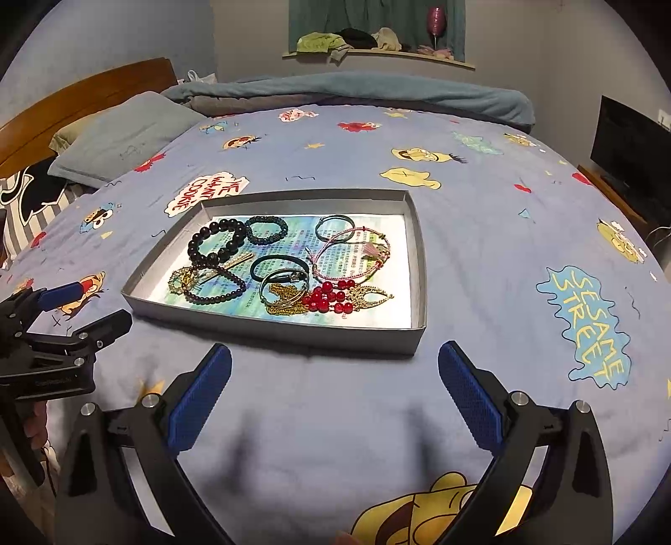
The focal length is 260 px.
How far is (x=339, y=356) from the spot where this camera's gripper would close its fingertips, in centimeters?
5.6

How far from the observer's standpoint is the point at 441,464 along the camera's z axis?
11.7 centimetres

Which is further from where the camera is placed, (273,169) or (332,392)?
(273,169)

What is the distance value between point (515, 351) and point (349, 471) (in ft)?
0.512

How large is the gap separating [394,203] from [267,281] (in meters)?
0.171

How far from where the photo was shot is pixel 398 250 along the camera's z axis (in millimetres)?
257

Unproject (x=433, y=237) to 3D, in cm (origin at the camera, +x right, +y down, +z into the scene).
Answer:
(11.4, -4.1, 27.2)

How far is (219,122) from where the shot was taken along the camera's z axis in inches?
31.90

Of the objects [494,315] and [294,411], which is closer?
[294,411]

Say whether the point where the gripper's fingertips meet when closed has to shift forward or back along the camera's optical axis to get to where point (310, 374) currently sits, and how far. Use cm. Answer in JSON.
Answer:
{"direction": "forward", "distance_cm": 4.4}

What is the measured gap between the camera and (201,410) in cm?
7.5

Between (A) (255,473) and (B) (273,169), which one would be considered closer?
(A) (255,473)

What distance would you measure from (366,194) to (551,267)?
24.5 cm

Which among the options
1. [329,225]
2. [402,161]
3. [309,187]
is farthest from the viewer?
[402,161]

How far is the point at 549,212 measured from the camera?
31.0 cm

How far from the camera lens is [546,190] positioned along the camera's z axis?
14.45 inches

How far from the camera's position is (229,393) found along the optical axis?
16.4 centimetres

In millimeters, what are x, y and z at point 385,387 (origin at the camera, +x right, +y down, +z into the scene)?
(36, 76, 159)

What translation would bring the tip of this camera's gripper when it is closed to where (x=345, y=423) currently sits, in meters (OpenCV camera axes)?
(0.007, 0.058, 0.015)

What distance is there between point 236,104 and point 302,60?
1.230 m

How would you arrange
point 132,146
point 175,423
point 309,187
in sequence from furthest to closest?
1. point 132,146
2. point 309,187
3. point 175,423

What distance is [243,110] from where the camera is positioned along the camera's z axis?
94.3 cm

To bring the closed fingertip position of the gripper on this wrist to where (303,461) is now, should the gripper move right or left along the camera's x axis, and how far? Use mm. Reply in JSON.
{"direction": "left", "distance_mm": 19}

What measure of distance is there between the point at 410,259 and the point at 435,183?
0.206 meters

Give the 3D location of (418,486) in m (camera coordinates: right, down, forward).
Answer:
(0.052, 0.128, 0.110)

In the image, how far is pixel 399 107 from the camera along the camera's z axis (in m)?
0.892

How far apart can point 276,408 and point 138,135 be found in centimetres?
104.9
